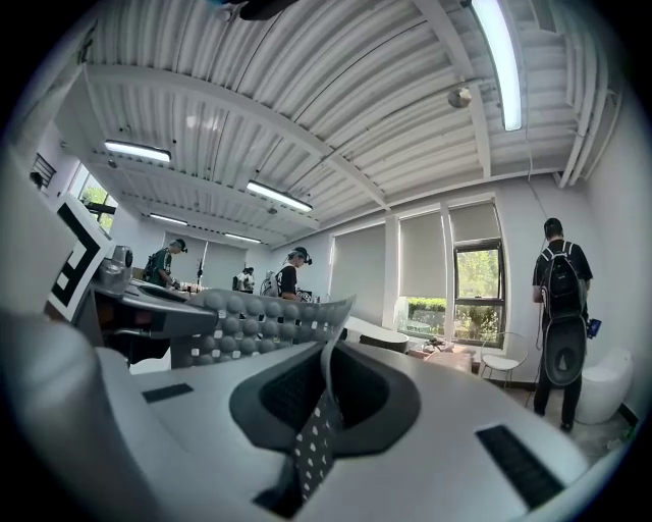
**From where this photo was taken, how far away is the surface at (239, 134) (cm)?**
144 centimeters

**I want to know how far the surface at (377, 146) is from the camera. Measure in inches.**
63 inches

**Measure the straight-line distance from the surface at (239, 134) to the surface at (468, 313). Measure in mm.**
3976 millimeters

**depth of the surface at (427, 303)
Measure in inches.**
86 inches

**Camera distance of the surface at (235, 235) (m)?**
4.31 meters

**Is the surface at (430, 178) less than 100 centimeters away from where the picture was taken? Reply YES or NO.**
NO

